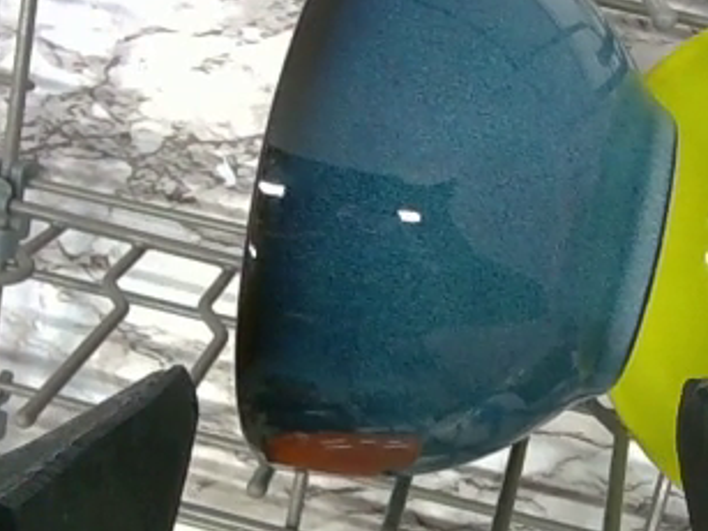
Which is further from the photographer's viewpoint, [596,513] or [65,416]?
[65,416]

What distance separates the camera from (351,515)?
0.325 metres

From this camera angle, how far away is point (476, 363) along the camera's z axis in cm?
15.4

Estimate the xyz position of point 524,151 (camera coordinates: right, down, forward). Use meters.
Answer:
(0.028, -0.019, 0.147)

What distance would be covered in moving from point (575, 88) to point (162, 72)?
196 millimetres

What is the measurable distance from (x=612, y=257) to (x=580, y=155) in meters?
0.019

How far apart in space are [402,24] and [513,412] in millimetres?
73

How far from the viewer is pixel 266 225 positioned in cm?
14.3

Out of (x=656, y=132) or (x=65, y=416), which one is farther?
(x=65, y=416)

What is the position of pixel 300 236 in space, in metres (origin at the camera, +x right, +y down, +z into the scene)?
(-0.008, -0.004, 0.143)

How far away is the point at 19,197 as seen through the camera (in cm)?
28.9

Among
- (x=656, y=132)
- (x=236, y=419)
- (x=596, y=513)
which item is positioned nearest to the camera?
(x=656, y=132)

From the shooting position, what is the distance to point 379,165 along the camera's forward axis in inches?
5.59

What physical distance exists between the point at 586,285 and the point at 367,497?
0.616ft

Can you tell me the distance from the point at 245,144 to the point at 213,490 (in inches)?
4.93

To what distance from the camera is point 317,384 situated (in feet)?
0.498

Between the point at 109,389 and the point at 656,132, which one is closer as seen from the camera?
the point at 656,132

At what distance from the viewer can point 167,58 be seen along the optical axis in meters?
0.316

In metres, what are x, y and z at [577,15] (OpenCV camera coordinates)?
(0.041, -0.046, 0.164)

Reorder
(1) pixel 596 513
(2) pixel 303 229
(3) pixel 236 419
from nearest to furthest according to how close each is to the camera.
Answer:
1. (2) pixel 303 229
2. (1) pixel 596 513
3. (3) pixel 236 419

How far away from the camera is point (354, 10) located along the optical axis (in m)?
0.147

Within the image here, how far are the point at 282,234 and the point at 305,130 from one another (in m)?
0.016

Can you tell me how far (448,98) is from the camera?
145 mm
